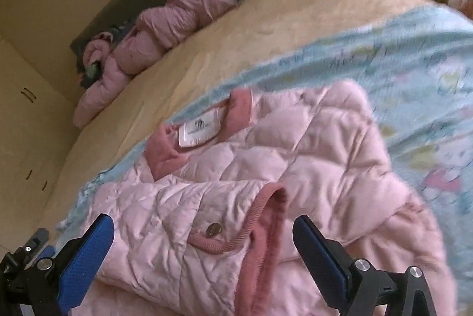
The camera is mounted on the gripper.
Q1. From the image, estimate how long the white label really is.
A1. 91 millimeters or so.

Q2. what is distance between the pink quilted jacket at 189,303 and the cream bedsheet at 302,4
A2. Estimated: 840 millimeters.

